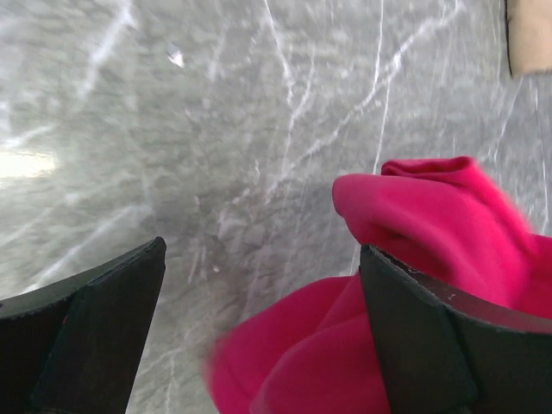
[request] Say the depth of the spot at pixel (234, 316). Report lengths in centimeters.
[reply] 27.4
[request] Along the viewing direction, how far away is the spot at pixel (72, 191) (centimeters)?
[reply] 21.5
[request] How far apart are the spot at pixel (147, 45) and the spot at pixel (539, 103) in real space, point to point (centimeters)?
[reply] 57.0
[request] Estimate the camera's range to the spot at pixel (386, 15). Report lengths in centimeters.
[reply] 34.6
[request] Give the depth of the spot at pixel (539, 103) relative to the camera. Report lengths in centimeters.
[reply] 51.2
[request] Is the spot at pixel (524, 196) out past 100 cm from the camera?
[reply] no
